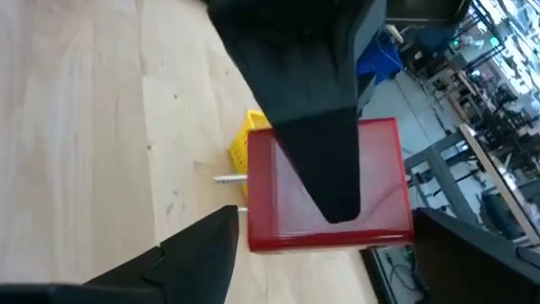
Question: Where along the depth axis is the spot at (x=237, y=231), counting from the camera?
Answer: 0.4 feet.

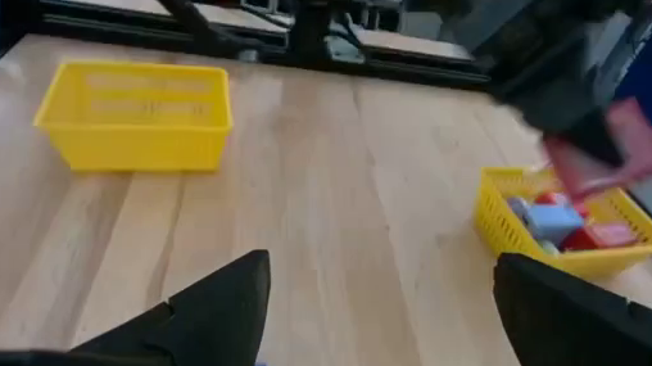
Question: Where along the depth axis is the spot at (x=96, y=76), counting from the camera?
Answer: 1.4 feet.

